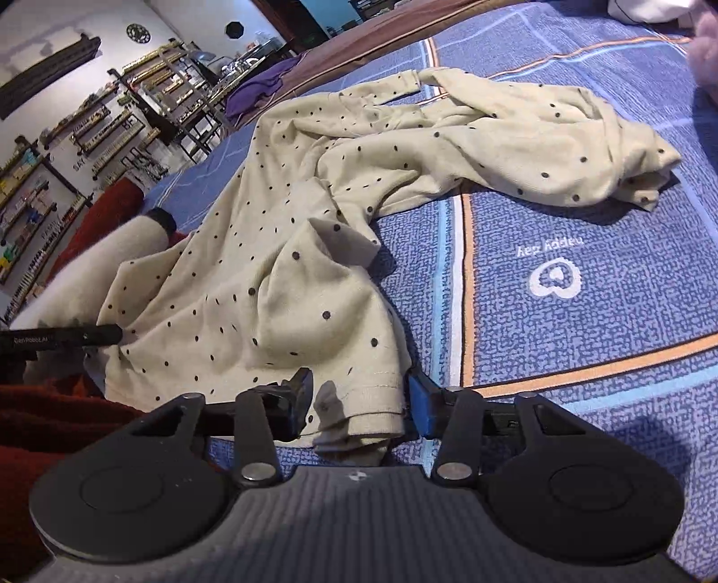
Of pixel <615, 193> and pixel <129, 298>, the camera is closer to pixel <615, 193>.
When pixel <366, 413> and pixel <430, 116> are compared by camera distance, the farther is pixel <430, 116>.
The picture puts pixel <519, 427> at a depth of 7.0cm.
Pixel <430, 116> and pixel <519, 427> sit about 25.9cm from each other.
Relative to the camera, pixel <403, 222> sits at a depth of 22.8cm.
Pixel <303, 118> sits 35.6cm from the camera.
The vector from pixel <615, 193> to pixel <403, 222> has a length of 14.2cm.
